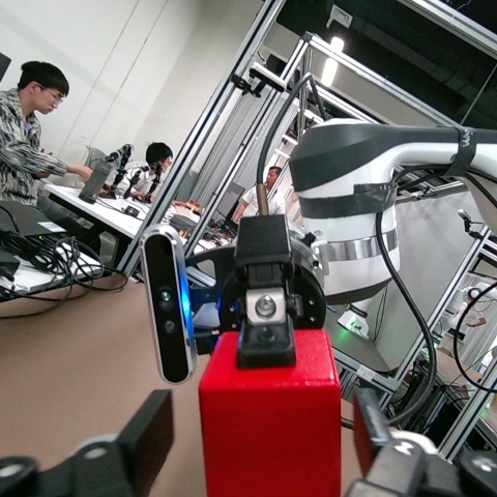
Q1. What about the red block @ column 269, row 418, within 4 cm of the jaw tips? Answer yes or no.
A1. Yes.

